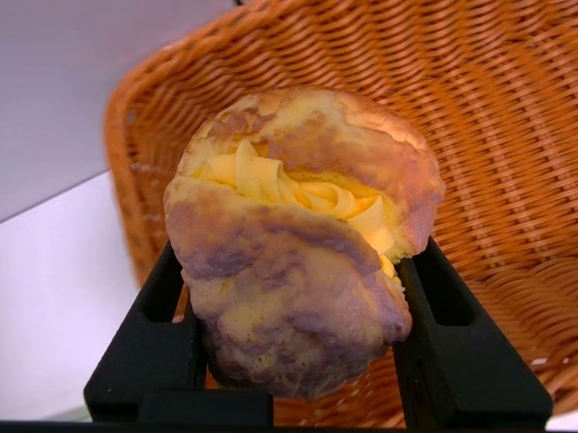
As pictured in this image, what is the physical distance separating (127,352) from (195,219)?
0.03 meters

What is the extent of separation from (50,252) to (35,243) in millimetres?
18

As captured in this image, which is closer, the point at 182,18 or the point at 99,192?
the point at 182,18

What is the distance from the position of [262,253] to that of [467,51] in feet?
0.68

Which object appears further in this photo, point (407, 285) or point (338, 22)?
point (338, 22)

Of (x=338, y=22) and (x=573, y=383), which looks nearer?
(x=573, y=383)

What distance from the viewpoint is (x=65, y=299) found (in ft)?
0.95

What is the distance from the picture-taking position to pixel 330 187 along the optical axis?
0.09 m

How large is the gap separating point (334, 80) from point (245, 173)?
153 mm

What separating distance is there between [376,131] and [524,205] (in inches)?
6.43

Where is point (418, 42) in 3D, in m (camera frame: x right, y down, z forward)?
(0.068, -0.092, 0.212)

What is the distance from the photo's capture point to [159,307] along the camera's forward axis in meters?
0.09

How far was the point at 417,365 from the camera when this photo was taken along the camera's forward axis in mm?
87

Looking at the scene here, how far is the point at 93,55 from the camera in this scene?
182mm

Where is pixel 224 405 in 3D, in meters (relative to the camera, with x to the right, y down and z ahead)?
(-0.011, 0.032, 0.065)

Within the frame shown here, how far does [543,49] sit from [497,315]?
0.491 ft

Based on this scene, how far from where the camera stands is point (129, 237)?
175mm

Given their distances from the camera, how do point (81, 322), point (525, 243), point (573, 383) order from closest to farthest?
point (573, 383)
point (525, 243)
point (81, 322)

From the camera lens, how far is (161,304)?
0.09 meters

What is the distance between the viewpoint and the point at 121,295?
28.0 cm

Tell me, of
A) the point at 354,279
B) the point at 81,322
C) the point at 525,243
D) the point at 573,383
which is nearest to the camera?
the point at 354,279

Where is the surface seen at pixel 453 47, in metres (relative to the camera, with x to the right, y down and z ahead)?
(0.089, -0.093, 0.221)

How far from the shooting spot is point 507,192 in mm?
219
